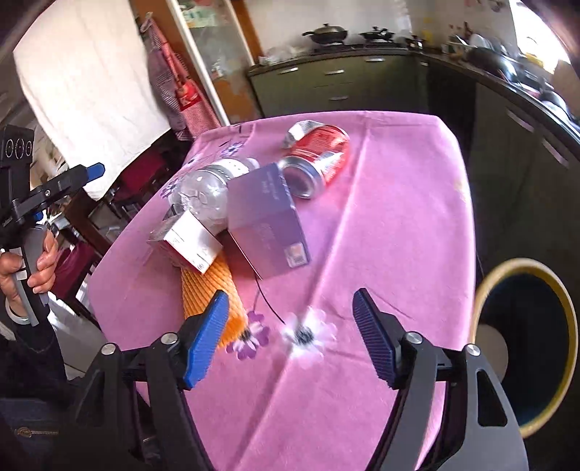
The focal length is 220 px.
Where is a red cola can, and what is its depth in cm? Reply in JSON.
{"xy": [319, 156], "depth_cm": 24.8}
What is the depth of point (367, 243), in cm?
22.0
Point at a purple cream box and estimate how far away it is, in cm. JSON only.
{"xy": [264, 226], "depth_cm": 17.4}
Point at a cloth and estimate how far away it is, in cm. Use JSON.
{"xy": [389, 228], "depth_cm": 22.4}
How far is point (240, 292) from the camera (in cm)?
22.5
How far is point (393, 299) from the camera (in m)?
0.17
